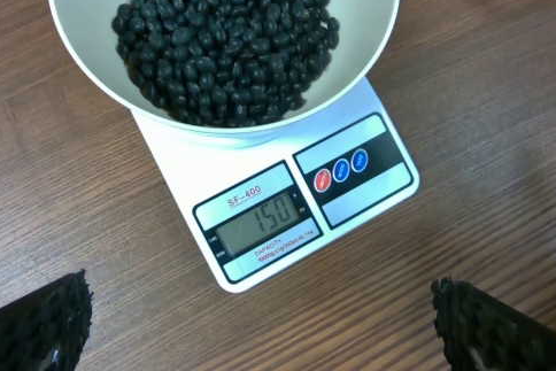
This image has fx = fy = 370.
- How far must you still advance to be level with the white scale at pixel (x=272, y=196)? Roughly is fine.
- About 5 inches
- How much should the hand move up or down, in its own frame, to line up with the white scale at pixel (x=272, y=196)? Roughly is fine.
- Down: 2 inches
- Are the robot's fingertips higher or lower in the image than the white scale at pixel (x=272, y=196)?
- Lower
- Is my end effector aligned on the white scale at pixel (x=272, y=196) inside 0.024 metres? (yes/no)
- No
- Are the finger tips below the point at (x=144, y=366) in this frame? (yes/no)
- No
